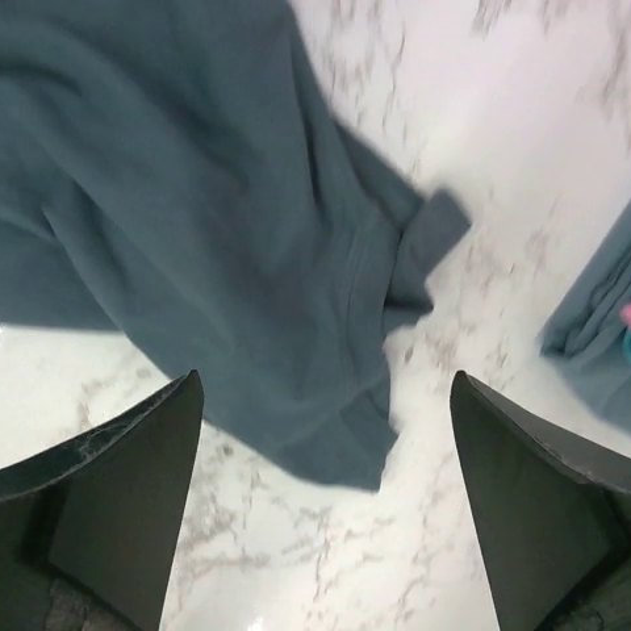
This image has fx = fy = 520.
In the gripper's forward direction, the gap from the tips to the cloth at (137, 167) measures 168 mm.
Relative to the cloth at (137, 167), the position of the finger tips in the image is lower.
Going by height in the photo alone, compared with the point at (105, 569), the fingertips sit higher.
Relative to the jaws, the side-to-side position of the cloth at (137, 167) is 105 mm to the left.
